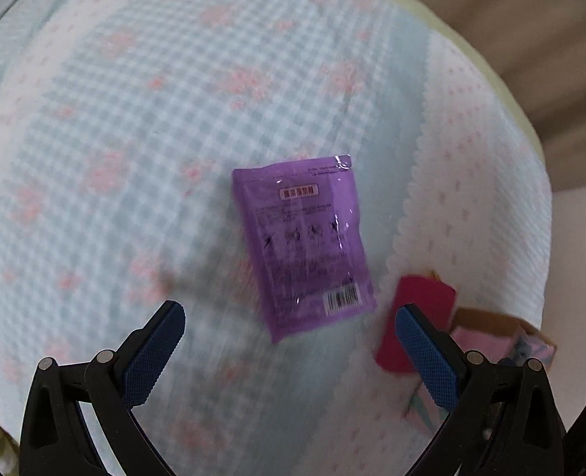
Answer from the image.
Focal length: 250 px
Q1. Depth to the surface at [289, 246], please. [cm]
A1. ~21.7 cm.

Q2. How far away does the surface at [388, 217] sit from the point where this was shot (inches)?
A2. ~9.6 in.

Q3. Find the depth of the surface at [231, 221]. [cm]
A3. ~20.5 cm.

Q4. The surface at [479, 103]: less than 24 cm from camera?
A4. No.

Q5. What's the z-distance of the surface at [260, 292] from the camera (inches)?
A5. ~8.2 in.

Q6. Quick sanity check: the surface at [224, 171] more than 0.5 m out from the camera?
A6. No.

